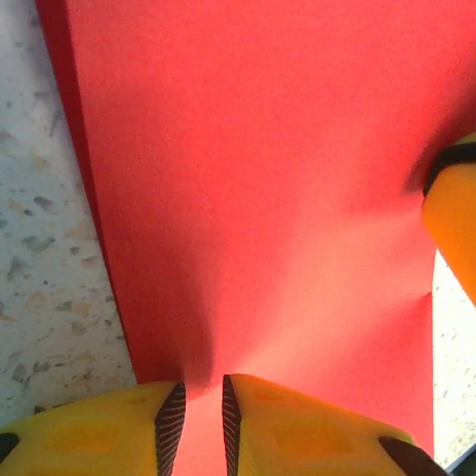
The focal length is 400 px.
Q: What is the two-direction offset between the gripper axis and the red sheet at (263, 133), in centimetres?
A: 1.2 centimetres right / 5.8 centimetres up.
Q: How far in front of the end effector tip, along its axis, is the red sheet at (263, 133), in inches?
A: 0.3 inches.
